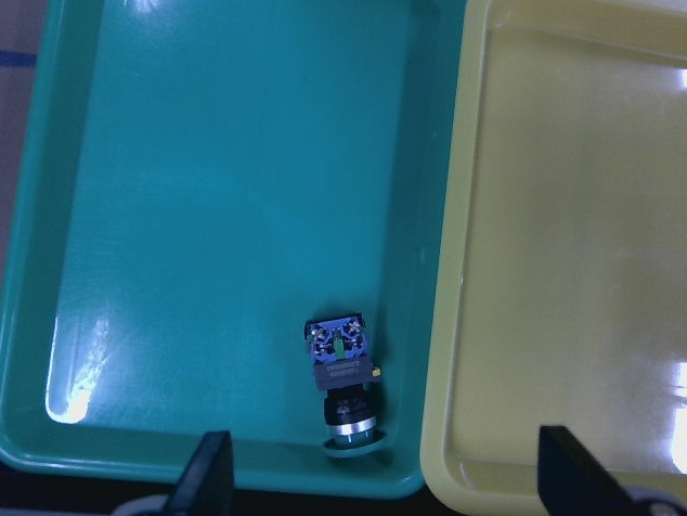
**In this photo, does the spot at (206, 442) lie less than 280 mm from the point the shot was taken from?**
yes

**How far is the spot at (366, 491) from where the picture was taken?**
287 mm

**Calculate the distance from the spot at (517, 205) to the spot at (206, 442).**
256 mm

